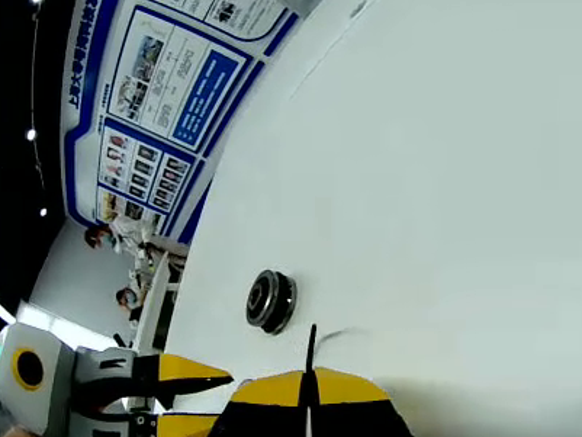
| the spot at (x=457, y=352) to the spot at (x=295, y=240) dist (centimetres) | 16.5 |
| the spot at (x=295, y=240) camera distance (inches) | 9.5 |
